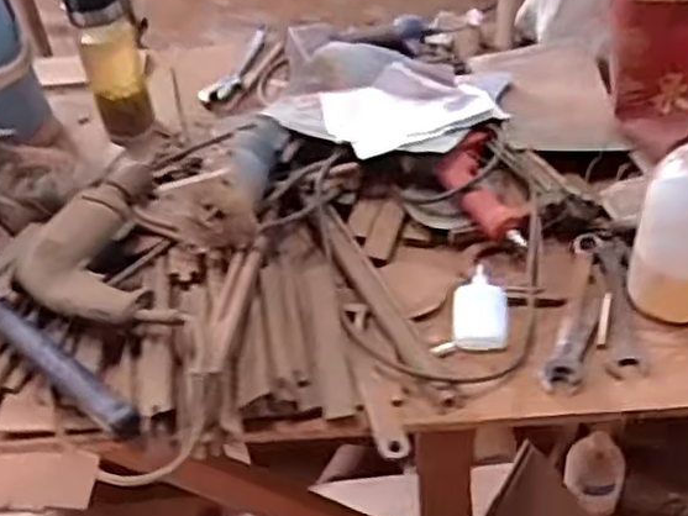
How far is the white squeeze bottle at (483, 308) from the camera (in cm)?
89.6
